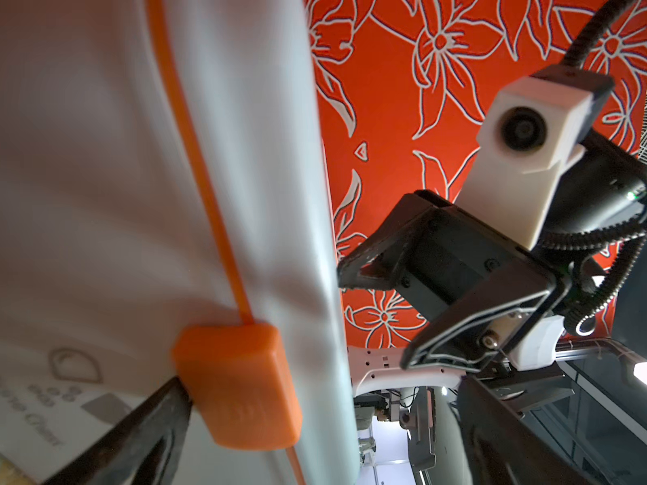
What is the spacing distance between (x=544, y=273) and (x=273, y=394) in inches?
5.54

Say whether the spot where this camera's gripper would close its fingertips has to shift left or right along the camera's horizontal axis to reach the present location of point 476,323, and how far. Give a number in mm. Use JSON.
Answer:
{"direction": "right", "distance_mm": 78}

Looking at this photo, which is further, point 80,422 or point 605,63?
point 605,63

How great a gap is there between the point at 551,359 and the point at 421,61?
1.956ft

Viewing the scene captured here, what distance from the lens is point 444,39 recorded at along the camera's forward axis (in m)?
0.596

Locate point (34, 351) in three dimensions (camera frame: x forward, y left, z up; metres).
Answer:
(0.094, 0.100, -0.035)

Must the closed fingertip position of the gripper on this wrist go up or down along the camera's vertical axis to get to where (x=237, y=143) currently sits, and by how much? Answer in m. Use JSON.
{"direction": "up", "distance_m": 0.068}

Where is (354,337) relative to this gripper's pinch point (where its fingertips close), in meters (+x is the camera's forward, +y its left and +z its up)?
(0.693, -0.091, -0.208)

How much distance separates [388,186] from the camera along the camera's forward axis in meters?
0.681

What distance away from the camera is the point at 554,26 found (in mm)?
588

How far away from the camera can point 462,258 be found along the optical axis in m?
0.170

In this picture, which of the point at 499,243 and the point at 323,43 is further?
the point at 323,43

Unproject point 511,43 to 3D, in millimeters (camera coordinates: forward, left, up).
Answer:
(596, -420, 418)

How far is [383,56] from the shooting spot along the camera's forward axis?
60.6cm

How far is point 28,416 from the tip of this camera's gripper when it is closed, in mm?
123

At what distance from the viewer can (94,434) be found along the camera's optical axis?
120mm

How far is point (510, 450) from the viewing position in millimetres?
68

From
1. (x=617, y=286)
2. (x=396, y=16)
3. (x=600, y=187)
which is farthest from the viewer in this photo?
(x=396, y=16)

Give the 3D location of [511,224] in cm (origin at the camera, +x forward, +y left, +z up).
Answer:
(15.8, -10.9, 1.0)

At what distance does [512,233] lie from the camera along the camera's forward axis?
160 millimetres

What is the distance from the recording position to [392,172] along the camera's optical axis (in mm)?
672

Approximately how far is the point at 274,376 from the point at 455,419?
777 mm

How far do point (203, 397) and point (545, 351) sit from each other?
31.4cm

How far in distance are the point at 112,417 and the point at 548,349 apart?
0.340 metres

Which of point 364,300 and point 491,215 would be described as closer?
point 491,215

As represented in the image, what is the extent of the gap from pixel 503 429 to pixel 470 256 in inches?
4.33

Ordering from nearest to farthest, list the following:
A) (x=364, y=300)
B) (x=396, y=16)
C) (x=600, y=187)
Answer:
(x=600, y=187) → (x=396, y=16) → (x=364, y=300)
